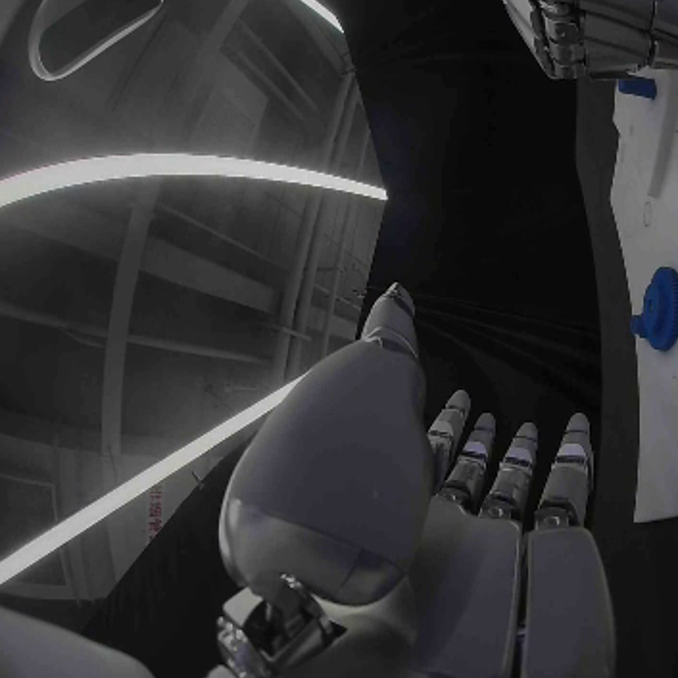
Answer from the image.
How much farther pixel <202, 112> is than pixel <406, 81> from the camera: 80.9 centimetres.
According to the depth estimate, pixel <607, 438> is 22.5 centimetres from the camera.
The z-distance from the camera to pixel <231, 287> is 208.4 centimetres.
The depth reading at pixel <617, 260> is 23.0 centimetres.
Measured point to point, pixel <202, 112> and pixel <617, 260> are 261.7 centimetres apart.
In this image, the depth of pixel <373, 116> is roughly 119.1 centimetres.
